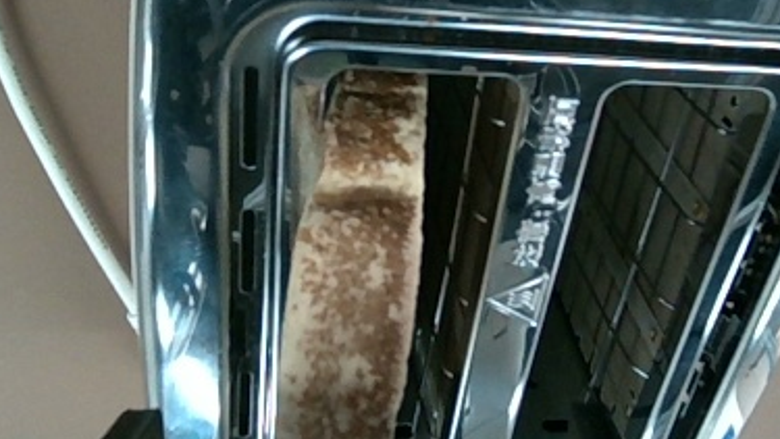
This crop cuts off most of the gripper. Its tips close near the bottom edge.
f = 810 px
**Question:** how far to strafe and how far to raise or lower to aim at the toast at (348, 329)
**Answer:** Left by 0.1 cm, then up by 3.5 cm

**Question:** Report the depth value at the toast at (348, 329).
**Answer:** 12.4 cm

